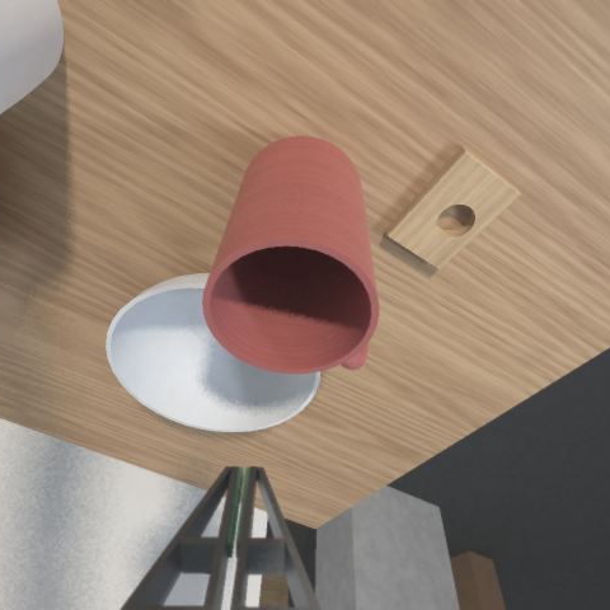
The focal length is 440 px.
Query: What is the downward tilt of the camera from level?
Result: 50 deg
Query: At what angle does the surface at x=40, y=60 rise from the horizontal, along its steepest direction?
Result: 85 deg
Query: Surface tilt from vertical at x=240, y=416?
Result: 20 deg
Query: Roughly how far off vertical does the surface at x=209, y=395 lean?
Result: 32 deg
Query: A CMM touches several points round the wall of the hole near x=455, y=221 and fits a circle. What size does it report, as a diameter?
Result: 21 mm
